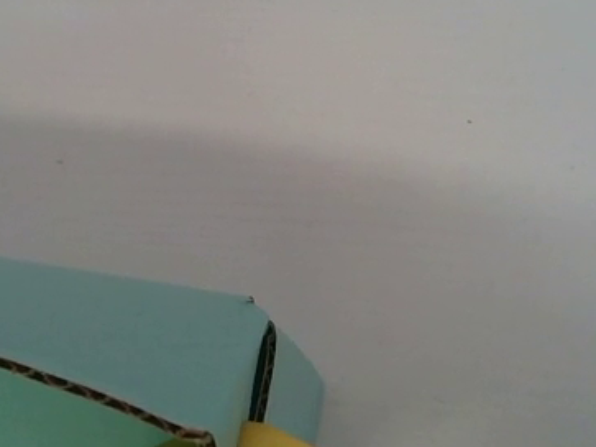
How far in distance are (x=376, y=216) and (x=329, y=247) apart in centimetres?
1.8

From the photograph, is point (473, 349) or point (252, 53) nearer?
point (473, 349)

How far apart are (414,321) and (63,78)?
6.35 inches

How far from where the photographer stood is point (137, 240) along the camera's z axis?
0.710ft

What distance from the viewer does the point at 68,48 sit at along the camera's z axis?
0.821 ft

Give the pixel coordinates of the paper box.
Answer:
(25, 317)

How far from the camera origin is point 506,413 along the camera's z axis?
18.7cm

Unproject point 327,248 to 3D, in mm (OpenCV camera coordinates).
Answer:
(9, 8, 209)

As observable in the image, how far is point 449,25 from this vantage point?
235 millimetres

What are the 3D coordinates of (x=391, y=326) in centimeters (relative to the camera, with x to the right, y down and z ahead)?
(2.8, 3.1, 19.8)

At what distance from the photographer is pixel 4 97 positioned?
24.5cm

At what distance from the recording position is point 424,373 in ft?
0.631

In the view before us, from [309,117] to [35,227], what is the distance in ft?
0.347

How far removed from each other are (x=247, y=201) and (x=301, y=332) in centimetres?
4.8

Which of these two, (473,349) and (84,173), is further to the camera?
(84,173)

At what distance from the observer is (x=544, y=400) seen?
187mm

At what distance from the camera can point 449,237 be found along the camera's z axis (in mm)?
207
